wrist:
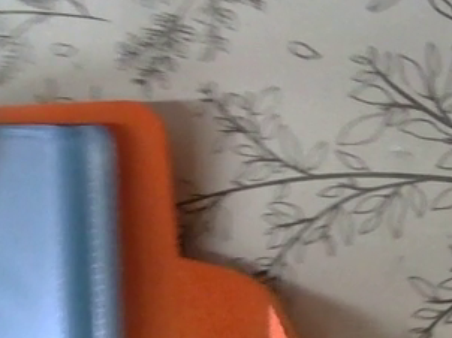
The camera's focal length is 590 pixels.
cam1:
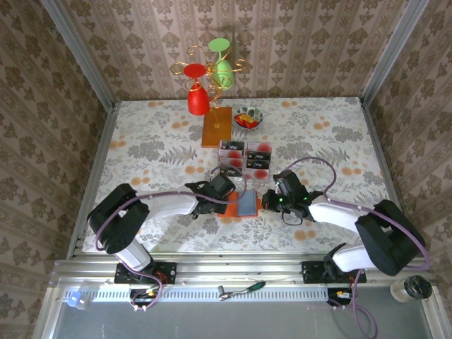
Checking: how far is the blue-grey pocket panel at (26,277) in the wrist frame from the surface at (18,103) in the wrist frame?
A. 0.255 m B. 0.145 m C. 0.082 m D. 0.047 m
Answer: D.
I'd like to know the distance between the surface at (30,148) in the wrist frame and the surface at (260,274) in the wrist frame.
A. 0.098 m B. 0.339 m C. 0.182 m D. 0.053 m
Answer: D.
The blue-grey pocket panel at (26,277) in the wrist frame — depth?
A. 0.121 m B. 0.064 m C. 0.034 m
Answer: A.
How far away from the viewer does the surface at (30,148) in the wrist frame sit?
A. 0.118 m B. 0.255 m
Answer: A.
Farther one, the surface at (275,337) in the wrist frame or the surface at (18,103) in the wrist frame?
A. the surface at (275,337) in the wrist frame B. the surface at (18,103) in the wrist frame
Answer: B.
